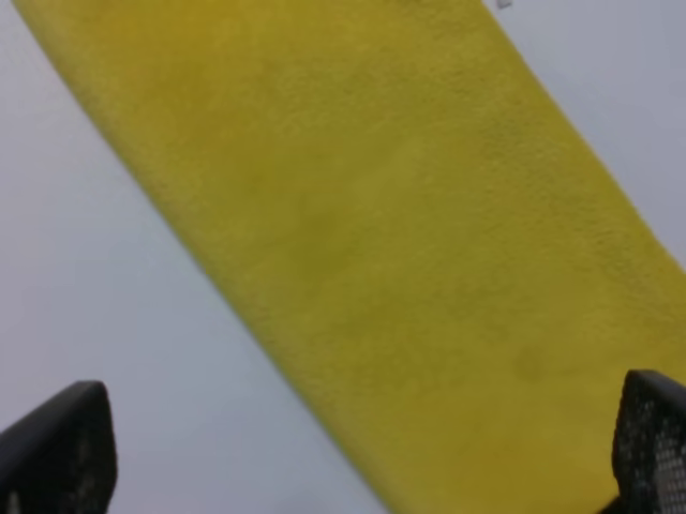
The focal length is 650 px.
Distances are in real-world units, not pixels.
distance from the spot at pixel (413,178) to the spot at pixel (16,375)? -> Close to 16.5 cm.
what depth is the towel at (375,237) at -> 24.6 cm.
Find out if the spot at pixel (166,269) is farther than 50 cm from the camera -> nope
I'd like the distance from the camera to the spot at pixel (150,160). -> The camera is 24.5 cm from the spot at pixel (150,160).
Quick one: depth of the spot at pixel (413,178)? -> Looks like 24.7 cm.
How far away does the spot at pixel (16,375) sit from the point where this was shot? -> Estimated at 24.5 cm.
